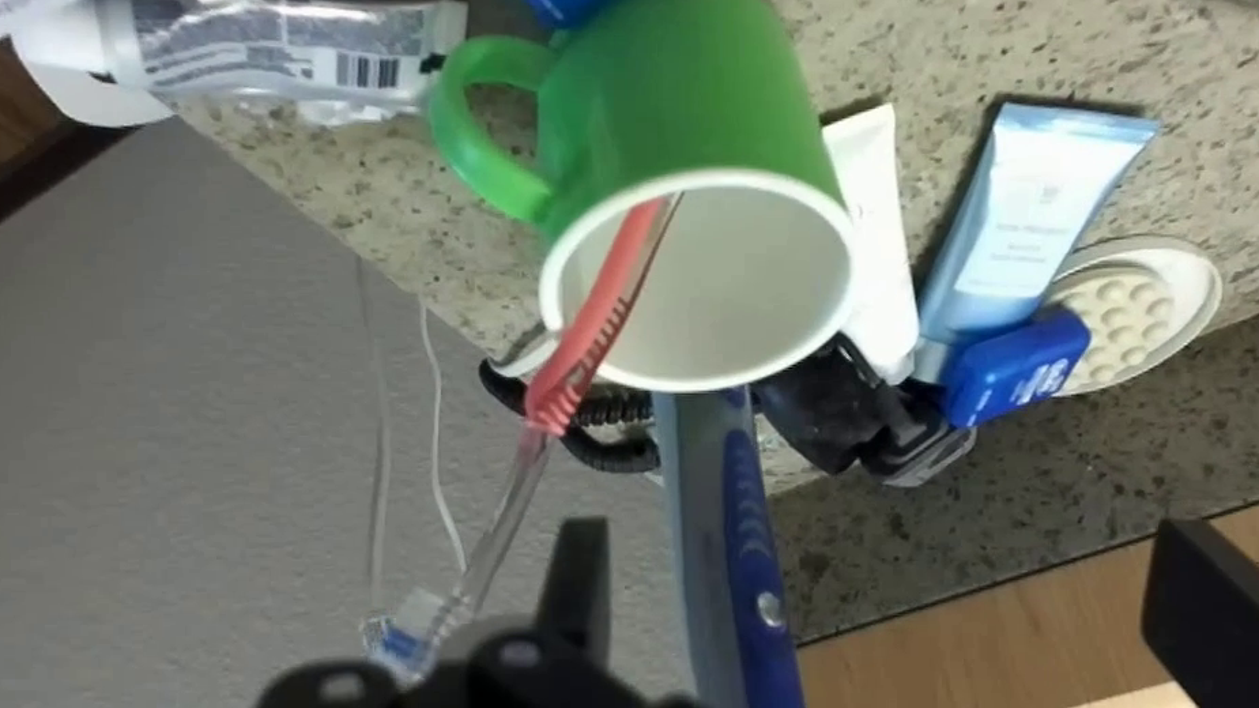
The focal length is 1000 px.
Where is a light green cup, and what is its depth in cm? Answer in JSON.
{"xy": [670, 86], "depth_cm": 21.6}
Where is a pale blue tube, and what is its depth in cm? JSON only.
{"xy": [1063, 150], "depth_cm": 31.8}
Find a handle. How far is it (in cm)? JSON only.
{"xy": [494, 59], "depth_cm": 23.0}
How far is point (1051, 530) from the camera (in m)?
0.427
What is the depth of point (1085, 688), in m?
0.392
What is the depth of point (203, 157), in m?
1.050
